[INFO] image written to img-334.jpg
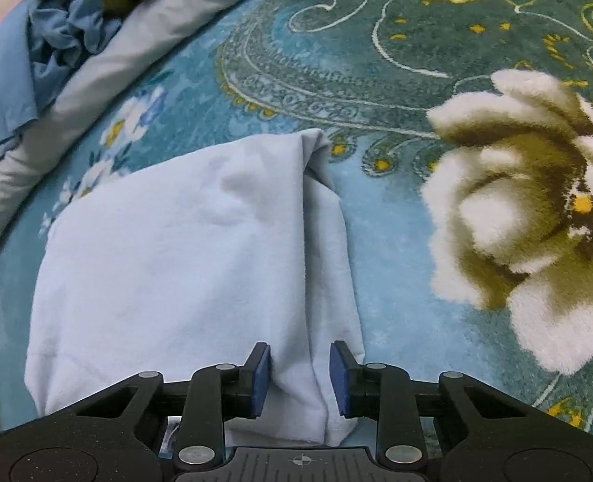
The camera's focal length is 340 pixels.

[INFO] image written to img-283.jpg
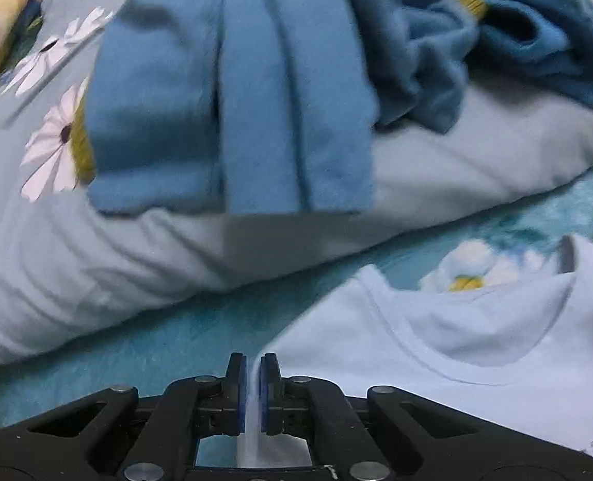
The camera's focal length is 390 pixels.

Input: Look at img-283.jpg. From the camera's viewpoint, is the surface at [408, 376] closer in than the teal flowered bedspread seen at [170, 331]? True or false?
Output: True
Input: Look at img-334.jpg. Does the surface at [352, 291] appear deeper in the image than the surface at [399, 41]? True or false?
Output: False
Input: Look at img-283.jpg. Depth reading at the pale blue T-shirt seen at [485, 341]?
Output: As far as I can tell, the pale blue T-shirt seen at [485, 341] is 19.7 centimetres from the camera.
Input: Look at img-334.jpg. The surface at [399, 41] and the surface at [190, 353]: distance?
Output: From the surface at [399, 41] to the surface at [190, 353] it is 22.4 centimetres.
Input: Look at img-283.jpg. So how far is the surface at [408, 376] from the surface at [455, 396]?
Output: A straight line from the surface at [408, 376] to the surface at [455, 396] would be 3.1 centimetres long.
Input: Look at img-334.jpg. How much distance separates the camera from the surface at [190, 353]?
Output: The distance from the camera to the surface at [190, 353] is 14.8 centimetres.
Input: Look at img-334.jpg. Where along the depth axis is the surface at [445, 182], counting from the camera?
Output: Relative to the camera, the surface at [445, 182] sits at a depth of 16.0 centimetres.
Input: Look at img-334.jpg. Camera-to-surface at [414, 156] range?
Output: In camera coordinates, the surface at [414, 156] has a depth of 17.1 centimetres.
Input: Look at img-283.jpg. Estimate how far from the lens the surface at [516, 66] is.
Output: From where the picture was taken, the surface at [516, 66] is about 25.5 centimetres away.
